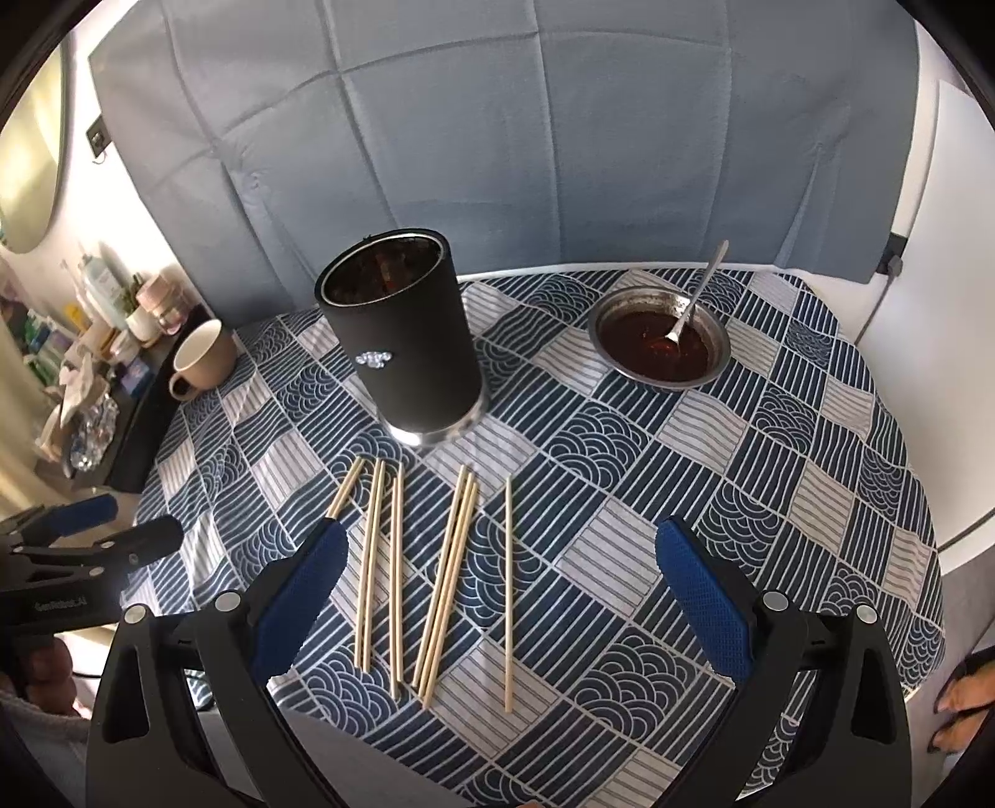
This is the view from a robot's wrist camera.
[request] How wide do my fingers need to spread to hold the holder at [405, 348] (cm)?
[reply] 9.8
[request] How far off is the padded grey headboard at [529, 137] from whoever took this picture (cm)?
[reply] 33.9
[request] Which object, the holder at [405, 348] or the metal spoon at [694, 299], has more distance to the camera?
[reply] metal spoon
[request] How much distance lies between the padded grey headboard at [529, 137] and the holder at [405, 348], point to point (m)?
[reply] 0.282
